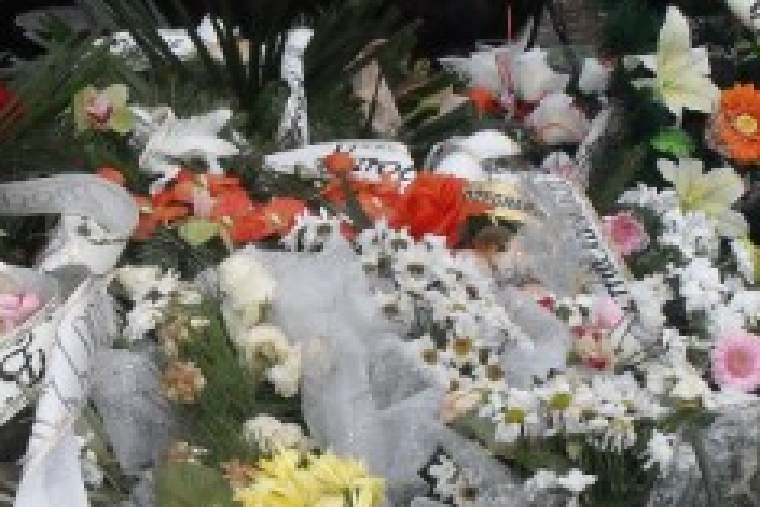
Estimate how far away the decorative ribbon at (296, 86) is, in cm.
235.0
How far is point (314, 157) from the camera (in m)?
2.330
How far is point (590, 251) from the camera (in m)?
2.070
